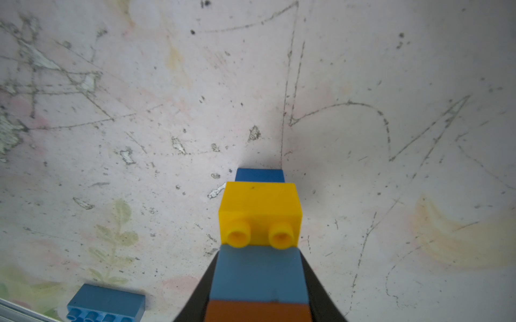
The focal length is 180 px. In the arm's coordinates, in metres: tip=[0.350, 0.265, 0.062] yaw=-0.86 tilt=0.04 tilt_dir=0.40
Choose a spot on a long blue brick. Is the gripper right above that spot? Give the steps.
Long blue brick: pixel (258, 273)
Where the gripper would land: (256, 202)
Offset right in the picture ≈ 0.000 m
Offset up in the picture ≈ 0.023 m (measured in the arm's xy plane; from this camera angle, the point appears below the landing spot)
Picture right, in the arm's axes = (cos(yaw), sin(yaw)) = (cos(-0.86), sin(-0.86)) = (0.652, -0.758)
Picture up, in the arm's axes = (-sin(yaw), cos(yaw)) = (0.758, 0.652)
Move = offset right × picture right + offset up × picture up = 0.000 × (0.652, -0.758) + 0.023 × (0.758, 0.652) = (0.017, 0.015) m
Target = tip + move = (0.350, 0.265) + (0.017, 0.015) = (0.367, 0.280) m
Distance to move = √(0.017² + 0.015²) = 0.023 m
Lined up (within 0.02 m)? 0.023 ≥ 0.02, so no
